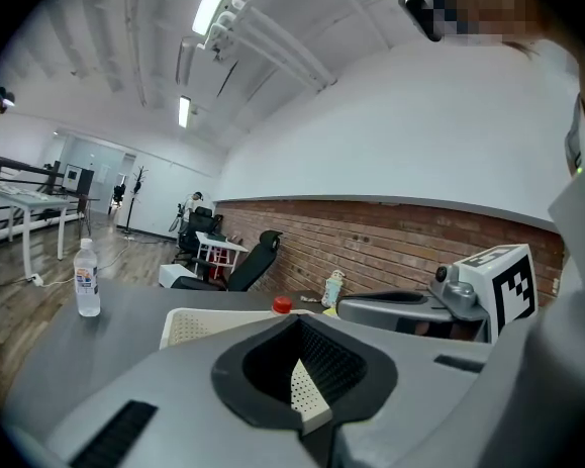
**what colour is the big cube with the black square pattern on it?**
white with black

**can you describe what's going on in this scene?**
it's a wide-angle view from a gripper over a grey table, with a pale basket, a bottle and something with a red top on it. behind the table there's an office-like room with desks, black chairs and a wood-look floor. the wall is brick at the bottom and white above, and part of a person shows at the top right.

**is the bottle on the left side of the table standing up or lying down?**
it's standing upright.

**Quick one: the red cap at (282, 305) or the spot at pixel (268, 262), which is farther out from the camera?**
The spot at pixel (268, 262)

